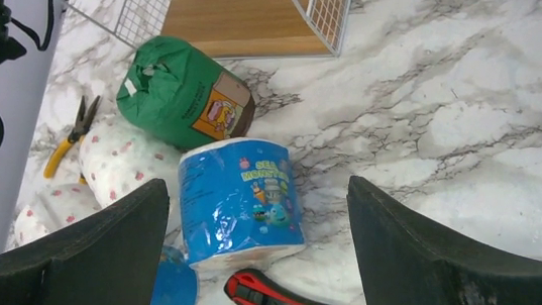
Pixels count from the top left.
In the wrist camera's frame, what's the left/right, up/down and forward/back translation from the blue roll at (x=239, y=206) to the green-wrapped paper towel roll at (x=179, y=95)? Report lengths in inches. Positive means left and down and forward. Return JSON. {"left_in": 2.5, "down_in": -3.9, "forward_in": 2.0}
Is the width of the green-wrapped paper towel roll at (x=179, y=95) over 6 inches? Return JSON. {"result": false}
